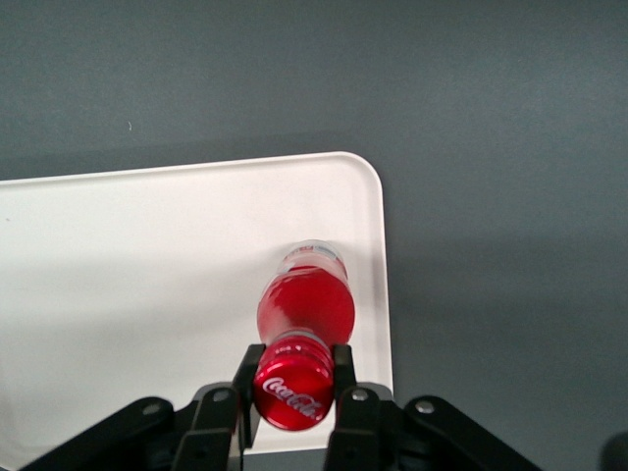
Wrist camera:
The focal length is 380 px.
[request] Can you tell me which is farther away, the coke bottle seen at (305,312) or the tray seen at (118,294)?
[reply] the tray
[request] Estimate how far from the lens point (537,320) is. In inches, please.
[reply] 13.4 in
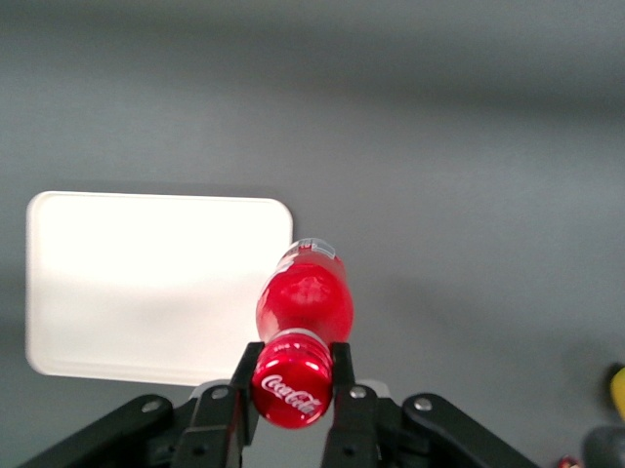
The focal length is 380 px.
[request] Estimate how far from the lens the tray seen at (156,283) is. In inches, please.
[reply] 20.4 in
